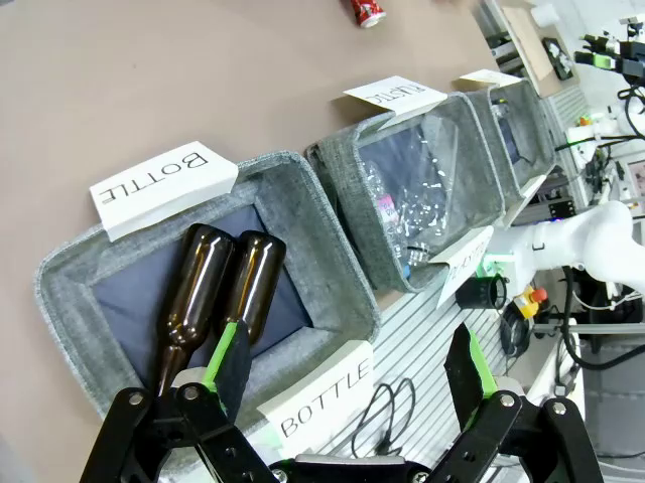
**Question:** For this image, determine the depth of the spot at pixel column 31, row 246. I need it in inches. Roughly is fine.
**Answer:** Roughly 11 in.

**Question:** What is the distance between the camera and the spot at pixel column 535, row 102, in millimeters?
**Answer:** 683 mm.

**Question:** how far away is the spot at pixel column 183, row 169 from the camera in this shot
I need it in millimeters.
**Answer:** 315 mm or so.

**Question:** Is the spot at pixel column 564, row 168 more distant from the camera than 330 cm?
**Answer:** No

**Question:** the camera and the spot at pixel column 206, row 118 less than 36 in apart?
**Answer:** Yes

